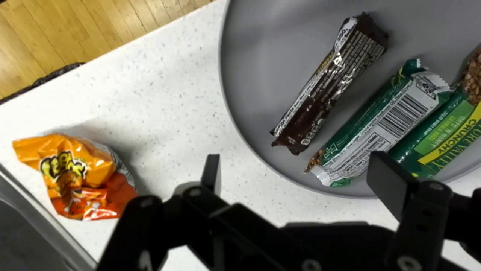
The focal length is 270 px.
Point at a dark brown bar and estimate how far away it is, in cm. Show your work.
Pixel: (334, 82)
Endpoints: (275, 146), (375, 23)
Size in pixels = √((375 - 275)² + (146 - 23)²) = 159 px
True size ≈ 12.3 cm
Depth = focal length × true size / size in pixels = 270 × 12.3 / 159 = 20.9 cm
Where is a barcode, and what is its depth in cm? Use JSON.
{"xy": [405, 115], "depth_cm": 21.5}
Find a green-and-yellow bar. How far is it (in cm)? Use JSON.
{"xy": [443, 139], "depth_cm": 22.8}
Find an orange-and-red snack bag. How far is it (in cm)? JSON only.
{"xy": [80, 177], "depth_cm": 26.4}
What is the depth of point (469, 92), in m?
0.22
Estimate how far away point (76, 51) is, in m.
1.18
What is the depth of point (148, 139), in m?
0.29
